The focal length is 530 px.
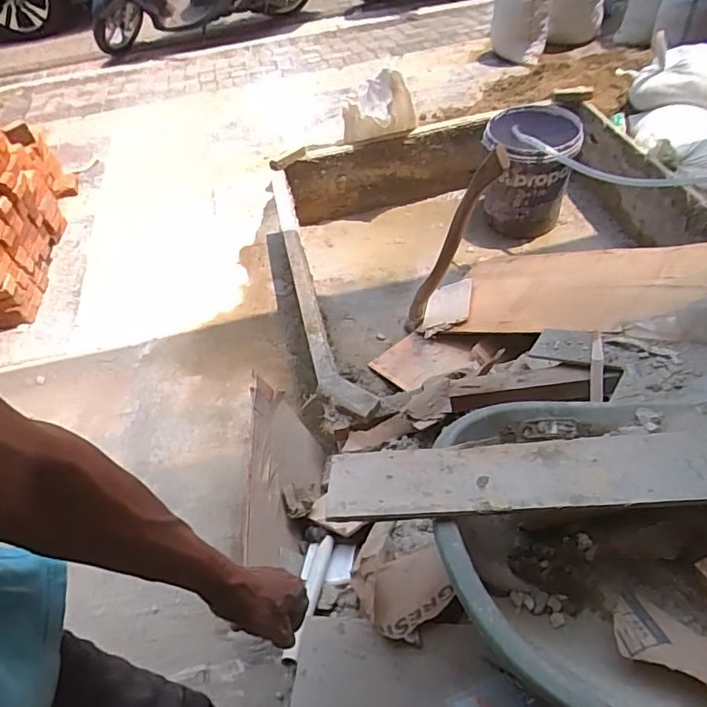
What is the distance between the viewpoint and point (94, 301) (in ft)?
6.996

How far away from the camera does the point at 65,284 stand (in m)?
2.104

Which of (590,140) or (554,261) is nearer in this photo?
(554,261)

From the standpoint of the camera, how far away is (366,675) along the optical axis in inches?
27.24

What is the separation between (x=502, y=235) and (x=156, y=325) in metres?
1.325

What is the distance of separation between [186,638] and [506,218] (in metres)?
1.600

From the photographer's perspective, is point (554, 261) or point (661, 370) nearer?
point (661, 370)

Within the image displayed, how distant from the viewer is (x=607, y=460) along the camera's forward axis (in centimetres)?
60.5

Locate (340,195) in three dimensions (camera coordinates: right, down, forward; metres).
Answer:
(-0.051, -0.607, 2.051)

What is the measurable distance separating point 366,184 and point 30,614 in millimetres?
1888

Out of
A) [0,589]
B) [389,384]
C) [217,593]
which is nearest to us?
[0,589]

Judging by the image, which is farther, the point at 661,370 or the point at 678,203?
the point at 678,203

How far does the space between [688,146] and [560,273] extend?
0.590 meters

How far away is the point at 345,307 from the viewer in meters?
1.841

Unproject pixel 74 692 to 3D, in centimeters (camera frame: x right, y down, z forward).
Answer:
(-24.2, 29.4, 46.4)

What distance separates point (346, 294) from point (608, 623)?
1.399 meters

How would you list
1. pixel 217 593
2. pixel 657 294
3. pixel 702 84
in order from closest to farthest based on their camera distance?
1. pixel 217 593
2. pixel 657 294
3. pixel 702 84

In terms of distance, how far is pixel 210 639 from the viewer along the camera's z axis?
3.944 feet

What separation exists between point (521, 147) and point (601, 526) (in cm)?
140.1

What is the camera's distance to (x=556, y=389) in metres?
0.925

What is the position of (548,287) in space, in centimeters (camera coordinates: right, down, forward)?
(58.0, -19.6, 159.5)

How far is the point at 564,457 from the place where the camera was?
61.4cm

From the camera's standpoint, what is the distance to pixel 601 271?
153.0 cm
